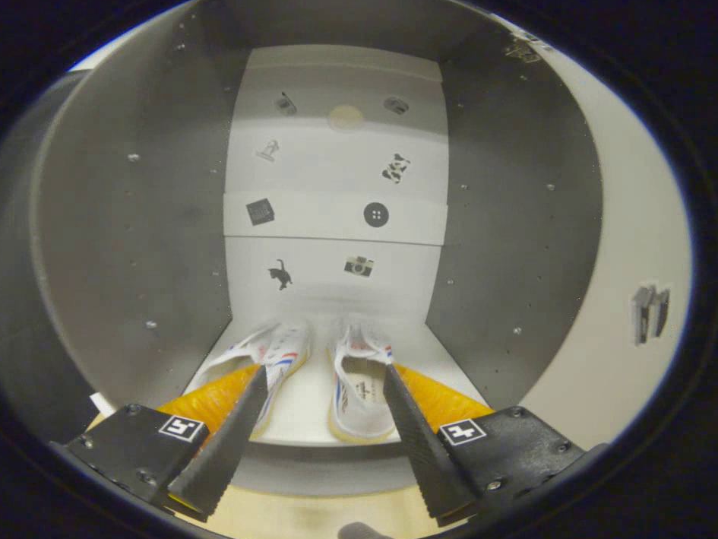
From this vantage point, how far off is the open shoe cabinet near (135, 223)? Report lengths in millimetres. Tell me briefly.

The depth is 132 millimeters.

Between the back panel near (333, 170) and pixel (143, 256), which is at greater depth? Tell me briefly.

That's the back panel near (333, 170).

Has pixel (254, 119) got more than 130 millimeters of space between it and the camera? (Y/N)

Y

